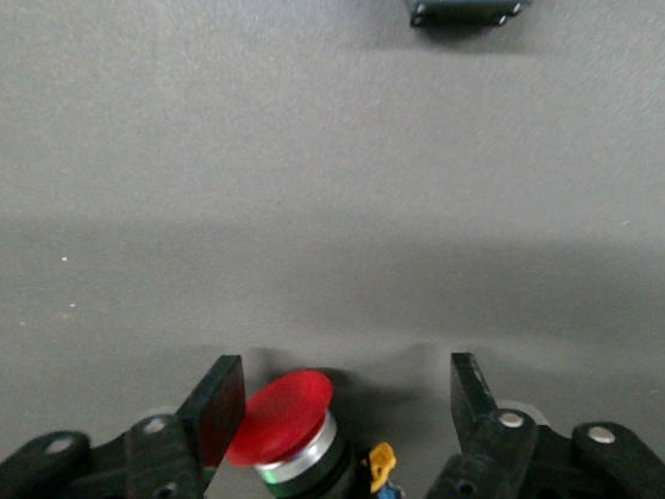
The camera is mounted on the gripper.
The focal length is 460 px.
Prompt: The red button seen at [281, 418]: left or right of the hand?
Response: Confirmed: left.

